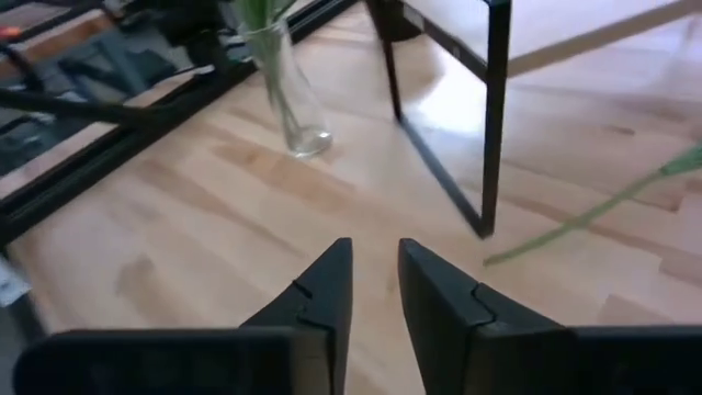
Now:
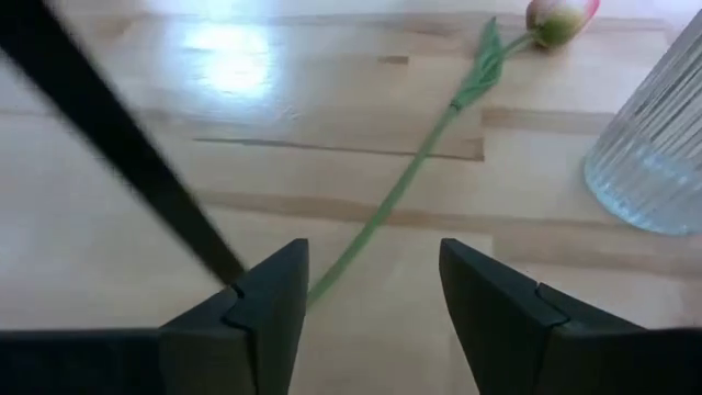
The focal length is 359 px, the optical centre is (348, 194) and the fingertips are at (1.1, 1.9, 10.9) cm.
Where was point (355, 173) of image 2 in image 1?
[567, 195]
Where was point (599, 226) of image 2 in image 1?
out of view
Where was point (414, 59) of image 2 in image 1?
[639, 133]
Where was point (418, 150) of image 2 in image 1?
[620, 193]
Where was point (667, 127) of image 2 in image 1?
out of view
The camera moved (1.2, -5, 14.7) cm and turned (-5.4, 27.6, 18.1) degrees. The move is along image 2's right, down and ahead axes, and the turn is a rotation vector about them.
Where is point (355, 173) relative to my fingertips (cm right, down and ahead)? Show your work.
Match in image 1: (567, 195)
Lens distortion: small
Without the rotation = (567, 195) rotated by (5.4, -27.6, -18.1) degrees = (361, 129)
Parallax in y = 129 − 173 = -44 px
Pixels from centre = 129 − 194 = -65 px
Depth = (focal length × move down − pixels from centre × move ahead) / parallax = (359 × (-5) − (-65) × 14.7) / (-44) = (-1795 − (-955.5)) / (-44) = -839.5 / (-44) = 19.1 cm
Right of the camera = (x − centre x) × depth / focal length = (355 − 348) × 19.1 / 359 = 0.4 cm
Down from the camera = (y − centre y) × depth / focal length = (173 − 194) × 19.1 / 359 = -1.1 cm
From the fingertips = (right, down, depth) − fingertips = (0.4, -1.1, 19.1) − (1.1, 1.9, 10.9) = (-0.7, -3.0, 8.2) cm
If I closed now, would that point be between the fingertips? no
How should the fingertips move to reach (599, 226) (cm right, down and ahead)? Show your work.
Match in image 1: out of view, so can't triangulate
Estimated depth ≈ 16.6 cm
Right of the camera = (x − centre x) × depth / focal length = (599 − 348) × 16.6 / 359 = 11.6 cm
Down from the camera = (y − centre y) × depth / focal length = (226 − 194) × 16.6 / 359 = 1.5 cm
From the fingertips = (right, down, depth) − fingertips = (11.6, 1.5, 16.6) − (1.1, 1.9, 10.9) = (10.5, -0.4, 5.7) cm
If I closed now, would that point be between the fingertips? no
